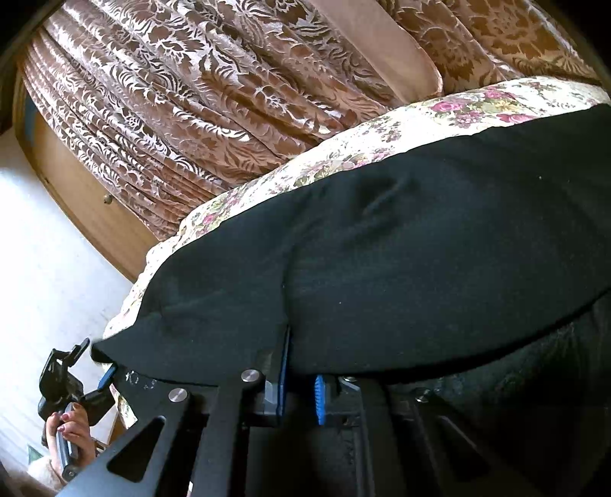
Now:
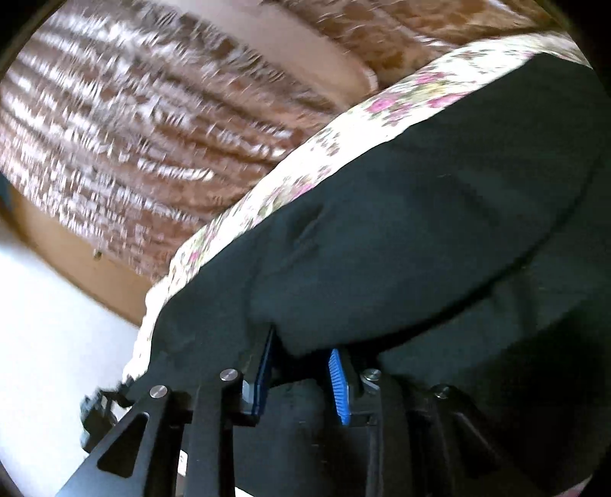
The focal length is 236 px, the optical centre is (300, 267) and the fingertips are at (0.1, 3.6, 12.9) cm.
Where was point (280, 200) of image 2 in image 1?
[325, 173]
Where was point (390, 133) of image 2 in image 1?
[462, 131]
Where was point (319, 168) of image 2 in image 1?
[375, 150]
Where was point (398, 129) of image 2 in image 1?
[472, 130]
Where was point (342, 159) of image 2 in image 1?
[405, 146]
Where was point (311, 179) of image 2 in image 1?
[367, 158]
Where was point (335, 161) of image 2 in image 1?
[396, 145]
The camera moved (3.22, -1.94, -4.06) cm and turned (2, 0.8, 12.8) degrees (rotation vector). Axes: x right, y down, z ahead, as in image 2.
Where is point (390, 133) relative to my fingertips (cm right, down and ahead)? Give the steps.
In image 1: (462, 131)
Lens distortion: too large to triangulate
Depth: about 23.4 cm
Right of the camera: about 10.8 cm
Down from the camera: about -16.0 cm
From the fingertips = (right, down, depth) - fingertips = (10.8, -16.0, 23.4) - (0.1, 3.6, 12.9) = (10.7, -19.6, 10.5) cm
Between the fingers? no
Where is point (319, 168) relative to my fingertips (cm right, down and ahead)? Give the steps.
In image 1: (375, 150)
Lens distortion: too large to triangulate
Depth: about 31.4 cm
Right of the camera: about 2.7 cm
Down from the camera: about -14.0 cm
From the fingertips = (right, down, depth) - fingertips = (2.7, -14.0, 31.4) - (0.1, 3.6, 12.9) = (2.6, -17.6, 18.5) cm
Between the fingers? no
